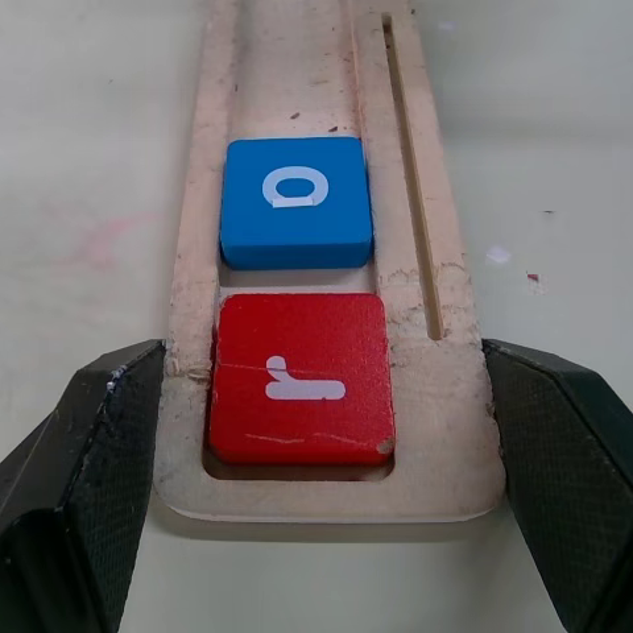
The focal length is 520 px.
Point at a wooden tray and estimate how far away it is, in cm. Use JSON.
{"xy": [290, 66], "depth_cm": 14.7}
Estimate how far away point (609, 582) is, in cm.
6.3
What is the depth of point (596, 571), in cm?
6.5
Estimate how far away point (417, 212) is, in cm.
11.7
